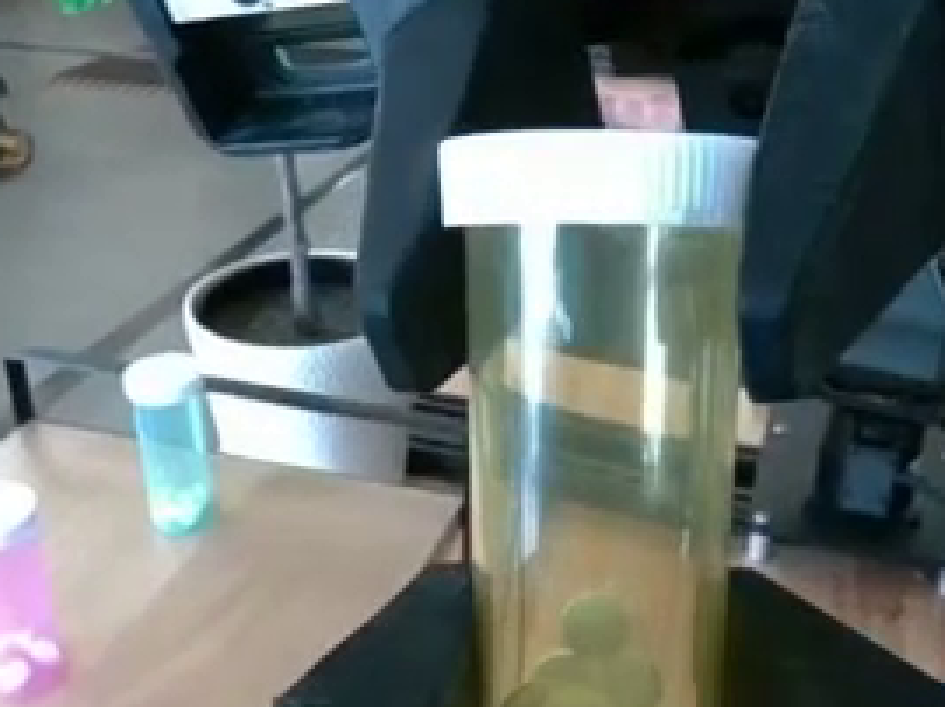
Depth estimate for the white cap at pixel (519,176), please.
Roughly 8.9 centimeters
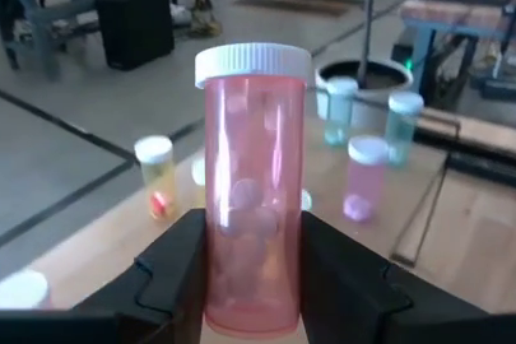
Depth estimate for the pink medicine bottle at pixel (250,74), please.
Roughly 9.2 centimeters
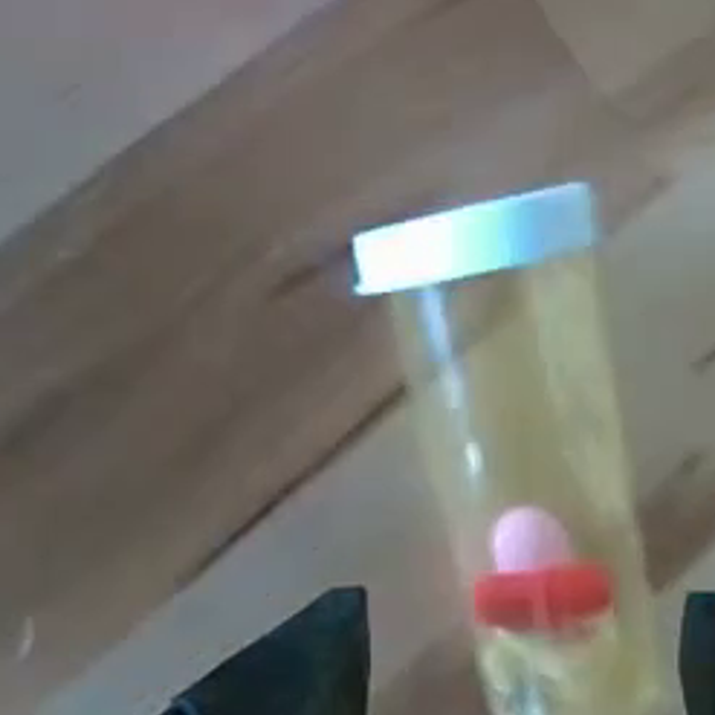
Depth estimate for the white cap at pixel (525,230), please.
Roughly 10.6 centimeters
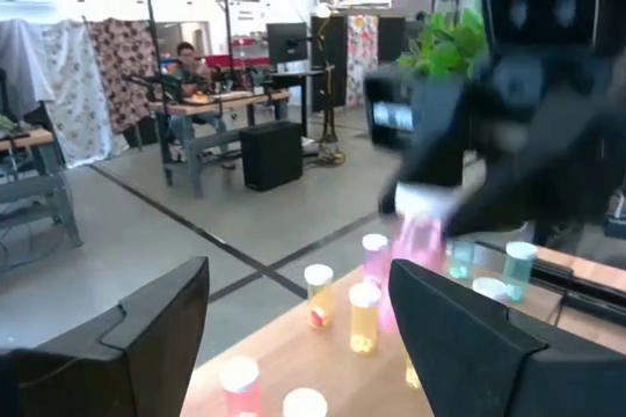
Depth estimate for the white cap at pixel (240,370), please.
Roughly 25.9 centimeters
